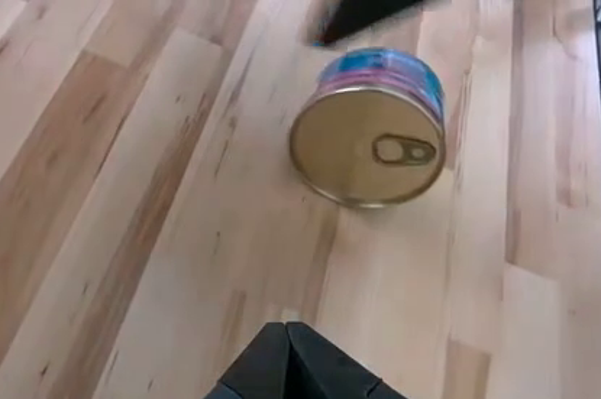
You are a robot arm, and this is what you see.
(1) How wide is the can, for grasping purposes (cm)? Tell me briefly.
Solution: Probably around 7.9 cm.
